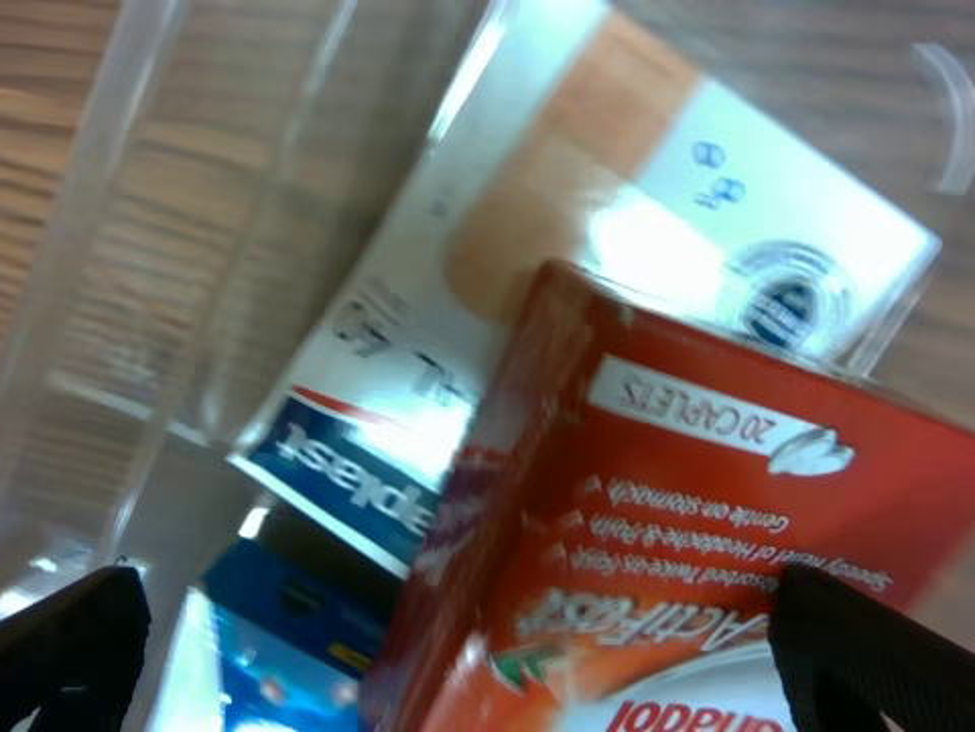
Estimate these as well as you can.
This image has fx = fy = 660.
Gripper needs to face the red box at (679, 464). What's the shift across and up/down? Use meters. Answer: right 0.030 metres, up 0.025 metres
